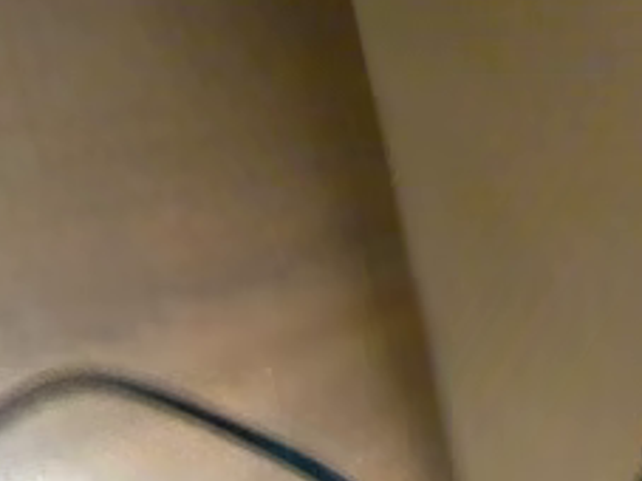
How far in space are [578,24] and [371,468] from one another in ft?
1.466

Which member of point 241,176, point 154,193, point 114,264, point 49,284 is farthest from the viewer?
point 241,176

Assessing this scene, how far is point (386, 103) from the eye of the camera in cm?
96.2

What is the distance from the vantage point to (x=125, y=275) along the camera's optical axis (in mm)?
650

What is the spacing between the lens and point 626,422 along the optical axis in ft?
2.841

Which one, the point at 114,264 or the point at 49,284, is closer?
the point at 49,284

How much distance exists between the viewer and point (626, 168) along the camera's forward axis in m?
0.834

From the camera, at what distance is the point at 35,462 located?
1.851 feet

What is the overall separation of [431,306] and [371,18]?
30.7 centimetres

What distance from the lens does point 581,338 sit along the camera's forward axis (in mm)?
883

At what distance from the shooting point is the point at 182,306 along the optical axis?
691 millimetres

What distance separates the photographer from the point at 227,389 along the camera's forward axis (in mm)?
716

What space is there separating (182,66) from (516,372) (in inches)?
17.81

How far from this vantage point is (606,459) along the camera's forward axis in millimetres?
886

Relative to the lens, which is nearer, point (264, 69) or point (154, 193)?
point (154, 193)

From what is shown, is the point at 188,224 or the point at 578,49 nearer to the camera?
the point at 188,224

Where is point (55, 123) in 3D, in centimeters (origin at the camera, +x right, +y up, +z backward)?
(-18.2, 8.0, -61.8)

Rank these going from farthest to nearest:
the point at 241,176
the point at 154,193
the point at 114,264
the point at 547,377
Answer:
the point at 547,377 > the point at 241,176 > the point at 154,193 > the point at 114,264

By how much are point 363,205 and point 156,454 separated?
1.200 ft

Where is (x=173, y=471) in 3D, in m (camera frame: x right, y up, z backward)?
(-0.107, -0.166, -0.658)

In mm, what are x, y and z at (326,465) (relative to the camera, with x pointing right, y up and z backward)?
(4, -197, -806)

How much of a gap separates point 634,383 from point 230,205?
1.346 feet

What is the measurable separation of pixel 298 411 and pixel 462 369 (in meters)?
0.242
